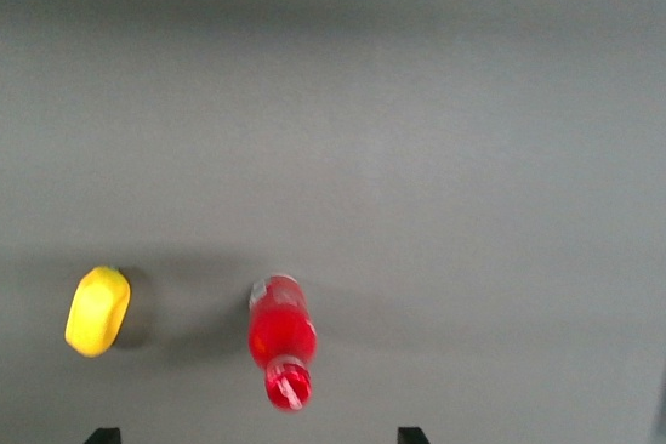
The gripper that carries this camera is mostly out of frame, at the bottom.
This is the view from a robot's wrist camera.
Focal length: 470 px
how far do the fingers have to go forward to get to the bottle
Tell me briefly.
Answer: Approx. 0.172 m.
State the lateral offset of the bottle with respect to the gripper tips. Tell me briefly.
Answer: Approximately 0.008 m right.
